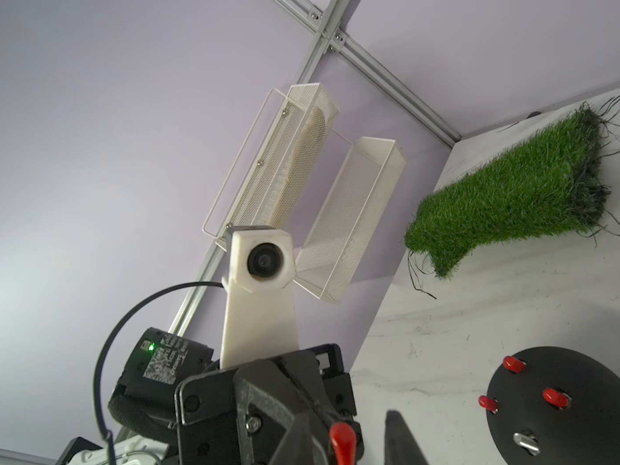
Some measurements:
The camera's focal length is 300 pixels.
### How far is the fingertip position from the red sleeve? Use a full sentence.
Distance from the claw tips to the red sleeve is estimated at 0.011 m.

